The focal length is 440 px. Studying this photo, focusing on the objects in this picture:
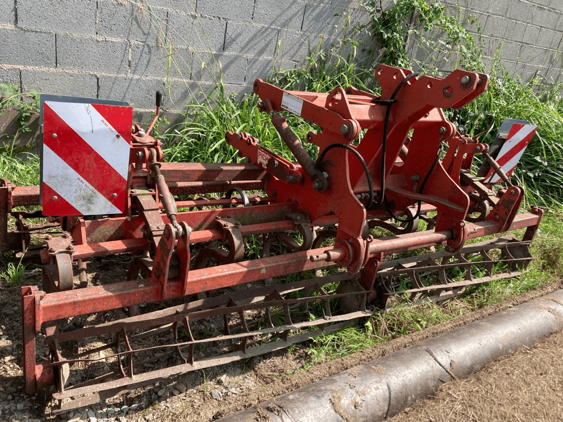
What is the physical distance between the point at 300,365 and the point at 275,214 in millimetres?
1004

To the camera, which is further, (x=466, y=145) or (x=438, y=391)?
(x=466, y=145)

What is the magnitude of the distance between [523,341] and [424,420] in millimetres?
1087

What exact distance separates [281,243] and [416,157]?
130 centimetres

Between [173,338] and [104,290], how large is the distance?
27.0 inches

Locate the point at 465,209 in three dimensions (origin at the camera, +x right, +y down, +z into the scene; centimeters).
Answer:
(124, -1, 294)

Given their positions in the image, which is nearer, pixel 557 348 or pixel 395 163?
pixel 557 348

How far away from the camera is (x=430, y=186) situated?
10.5 ft

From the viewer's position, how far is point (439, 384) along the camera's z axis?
2.39 metres

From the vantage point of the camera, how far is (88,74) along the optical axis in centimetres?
408

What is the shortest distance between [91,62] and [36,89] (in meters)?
0.55

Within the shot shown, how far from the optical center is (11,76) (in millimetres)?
3812

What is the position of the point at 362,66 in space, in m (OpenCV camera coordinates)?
(1.06, -1.91, 5.74)

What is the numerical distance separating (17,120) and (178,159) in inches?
58.4

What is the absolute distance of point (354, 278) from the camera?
2.90 m

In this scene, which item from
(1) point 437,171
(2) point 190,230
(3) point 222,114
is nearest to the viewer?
(2) point 190,230

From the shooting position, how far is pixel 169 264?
206 cm

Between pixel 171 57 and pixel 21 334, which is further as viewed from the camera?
pixel 171 57

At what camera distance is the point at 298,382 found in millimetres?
2333

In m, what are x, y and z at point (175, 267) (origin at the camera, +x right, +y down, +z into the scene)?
(-0.53, 0.28, 2.17)

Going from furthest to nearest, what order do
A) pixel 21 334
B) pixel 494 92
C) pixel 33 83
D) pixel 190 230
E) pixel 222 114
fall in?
pixel 494 92, pixel 222 114, pixel 33 83, pixel 21 334, pixel 190 230

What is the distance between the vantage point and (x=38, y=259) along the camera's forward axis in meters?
3.09

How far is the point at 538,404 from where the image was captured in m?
2.40
